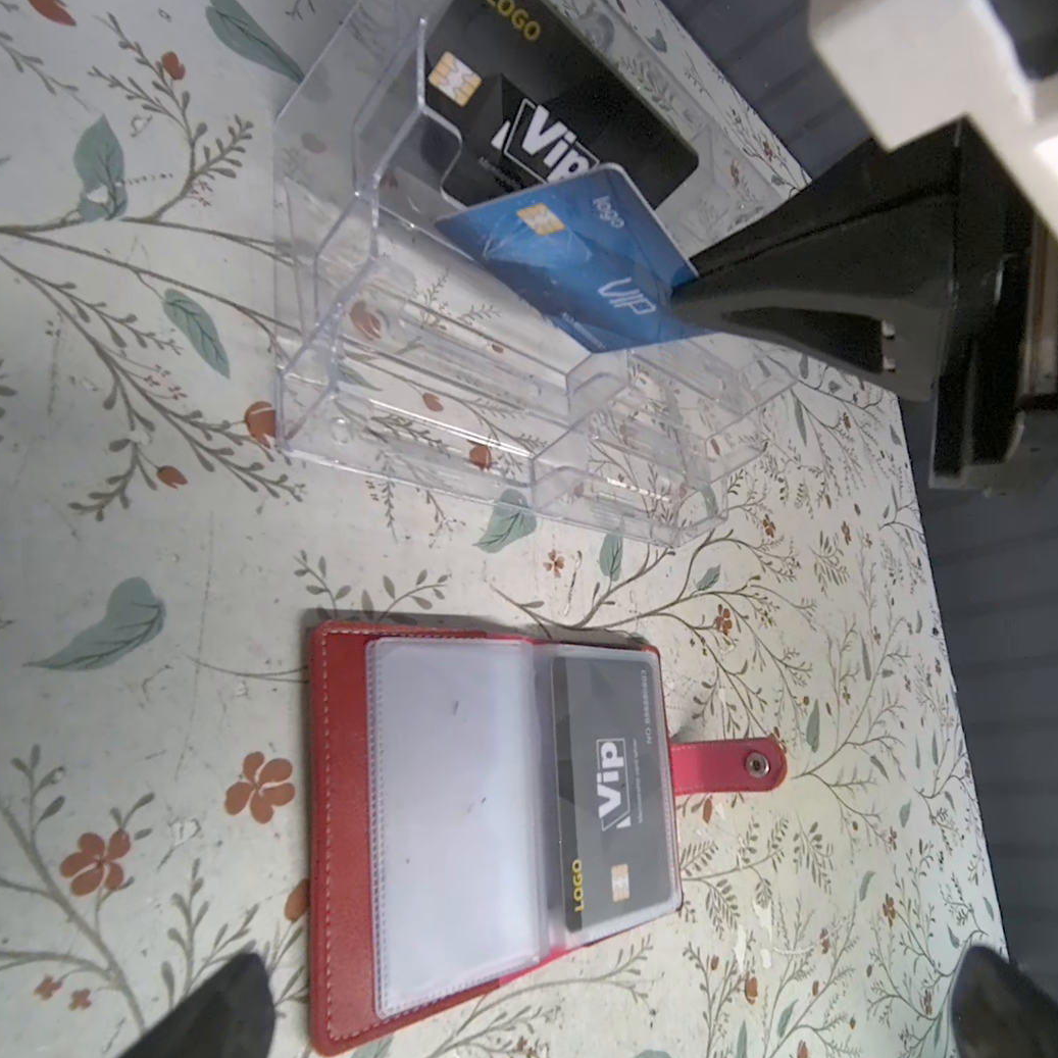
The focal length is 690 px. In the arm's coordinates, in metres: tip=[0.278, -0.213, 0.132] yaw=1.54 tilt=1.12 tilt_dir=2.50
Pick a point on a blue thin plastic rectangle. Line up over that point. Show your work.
Blue thin plastic rectangle: at (560, 263)
Where the gripper would land: (242, 939)
Offset right in the picture ≈ 0.023 m
Offset up in the picture ≈ 0.162 m
Picture right, in the arm's axes = (cos(yaw), sin(yaw)) = (cos(1.54), sin(1.54)) = (0.031, 1.000)
Picture up, in the arm's axes = (-sin(yaw), cos(yaw)) = (-1.000, 0.031)
Move = offset right * picture right + offset up * picture up = 0.023 * (0.031, 1.000) + 0.162 * (-1.000, 0.031) = (-0.161, 0.028) m
New position = tip + move = (0.278, -0.213) + (-0.161, 0.028) = (0.117, -0.185) m
Distance to move = sqrt((-0.161)^2 + 0.028^2) = 0.163 m
Lined up before moving (within 0.02 m)? 0.163 >= 0.02, so no
